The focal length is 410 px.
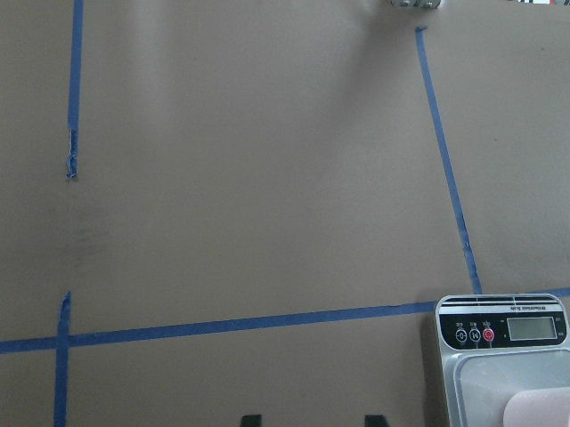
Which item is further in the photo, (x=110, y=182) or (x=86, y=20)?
(x=86, y=20)

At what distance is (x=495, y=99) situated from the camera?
0.517 meters

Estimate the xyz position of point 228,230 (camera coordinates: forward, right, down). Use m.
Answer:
(0.402, -0.055, 0.014)

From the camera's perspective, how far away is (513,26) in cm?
56.0

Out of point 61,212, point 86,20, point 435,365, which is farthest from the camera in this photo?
point 86,20

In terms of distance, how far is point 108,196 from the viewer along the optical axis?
390mm

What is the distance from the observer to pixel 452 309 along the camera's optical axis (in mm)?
404

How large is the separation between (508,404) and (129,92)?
0.466 m

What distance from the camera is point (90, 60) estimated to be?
426mm

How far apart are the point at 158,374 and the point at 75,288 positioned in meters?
0.104

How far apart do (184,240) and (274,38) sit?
0.258 m

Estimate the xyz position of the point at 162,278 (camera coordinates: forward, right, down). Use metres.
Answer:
(0.378, -0.112, 0.057)

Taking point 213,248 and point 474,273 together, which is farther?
point 474,273

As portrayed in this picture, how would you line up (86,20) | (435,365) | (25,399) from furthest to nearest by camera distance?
(86,20) > (435,365) > (25,399)

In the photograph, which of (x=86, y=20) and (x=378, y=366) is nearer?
(x=378, y=366)

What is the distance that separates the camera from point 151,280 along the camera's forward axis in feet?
1.231

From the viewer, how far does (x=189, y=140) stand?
16.60 inches

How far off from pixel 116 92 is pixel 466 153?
1.286 ft

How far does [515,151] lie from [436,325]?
0.813ft

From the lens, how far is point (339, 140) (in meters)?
0.456

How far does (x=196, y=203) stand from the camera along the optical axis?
40.4 cm

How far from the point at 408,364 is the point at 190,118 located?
0.327m

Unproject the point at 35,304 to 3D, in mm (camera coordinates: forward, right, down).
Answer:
(351, -213, 76)
